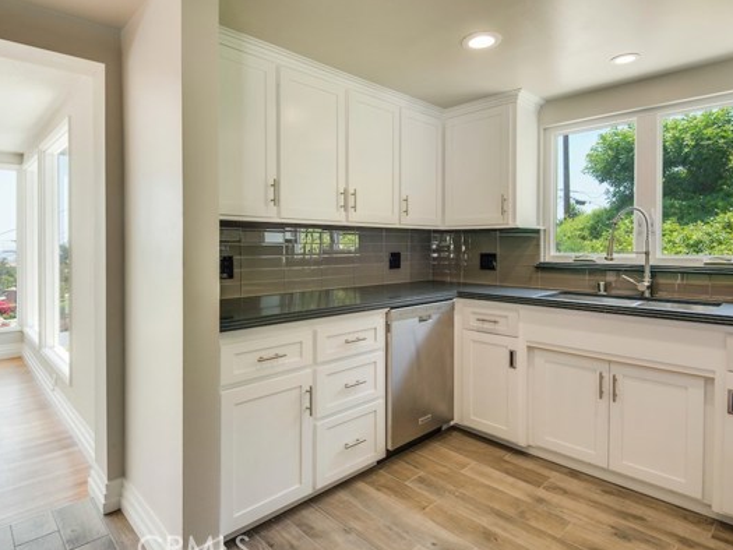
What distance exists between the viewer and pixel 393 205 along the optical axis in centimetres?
276

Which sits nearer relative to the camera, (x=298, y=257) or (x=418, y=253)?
(x=298, y=257)

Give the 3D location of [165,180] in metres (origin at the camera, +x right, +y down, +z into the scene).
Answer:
(-0.73, -0.34, 1.49)

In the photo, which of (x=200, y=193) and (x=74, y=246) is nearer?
(x=200, y=193)

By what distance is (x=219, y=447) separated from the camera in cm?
155

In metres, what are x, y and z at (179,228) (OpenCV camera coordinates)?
(-0.64, -0.16, 1.41)

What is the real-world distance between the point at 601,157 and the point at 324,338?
220 cm

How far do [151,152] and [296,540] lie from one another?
165cm

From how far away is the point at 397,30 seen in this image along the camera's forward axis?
191 cm

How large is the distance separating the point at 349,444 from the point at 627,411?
4.43 ft

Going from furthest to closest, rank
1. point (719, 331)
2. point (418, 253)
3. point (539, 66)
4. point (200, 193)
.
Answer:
point (418, 253) > point (539, 66) > point (719, 331) > point (200, 193)

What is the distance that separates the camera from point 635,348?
6.75 feet

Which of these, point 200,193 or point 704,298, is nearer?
point 200,193

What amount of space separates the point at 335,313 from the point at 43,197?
312 cm

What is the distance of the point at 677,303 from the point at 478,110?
1.67 m

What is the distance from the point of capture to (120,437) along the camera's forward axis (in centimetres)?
189

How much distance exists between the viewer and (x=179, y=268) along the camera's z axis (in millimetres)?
1408

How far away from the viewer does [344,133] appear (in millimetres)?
2428

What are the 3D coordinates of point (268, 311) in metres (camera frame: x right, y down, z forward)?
(-0.42, 0.16, 1.78)

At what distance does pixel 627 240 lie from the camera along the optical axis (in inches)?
107

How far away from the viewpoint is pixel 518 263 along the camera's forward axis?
122 inches

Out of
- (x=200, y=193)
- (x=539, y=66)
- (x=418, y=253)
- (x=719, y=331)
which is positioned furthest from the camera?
(x=418, y=253)

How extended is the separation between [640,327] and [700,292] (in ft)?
2.28
